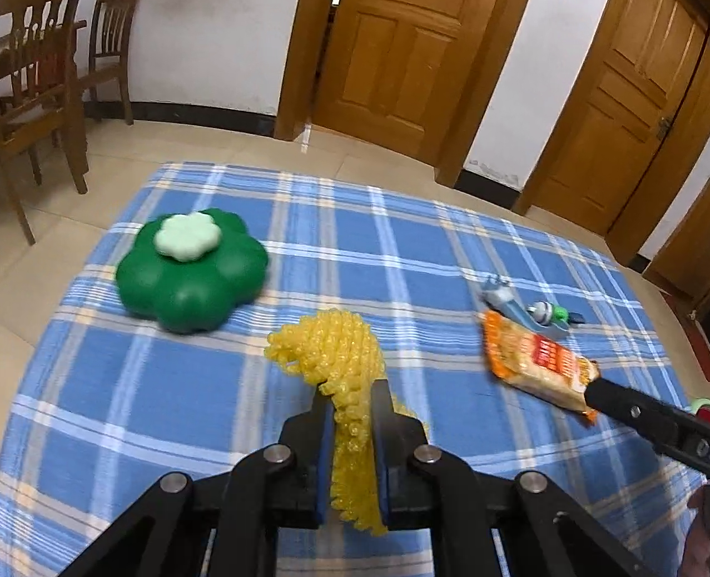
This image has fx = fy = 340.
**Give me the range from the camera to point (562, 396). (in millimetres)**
Its depth is about 183 mm.

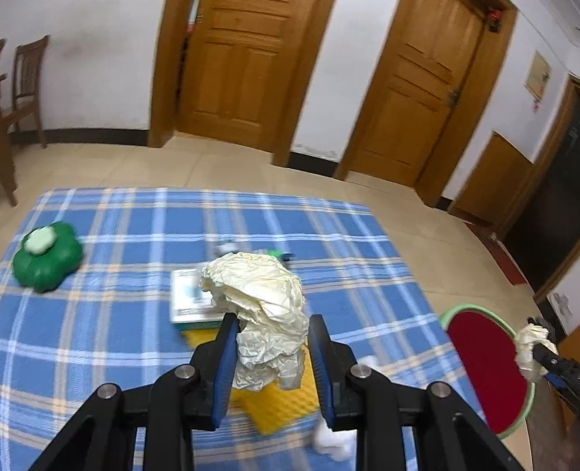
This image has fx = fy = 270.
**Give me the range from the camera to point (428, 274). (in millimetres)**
Its depth is about 1343 mm.

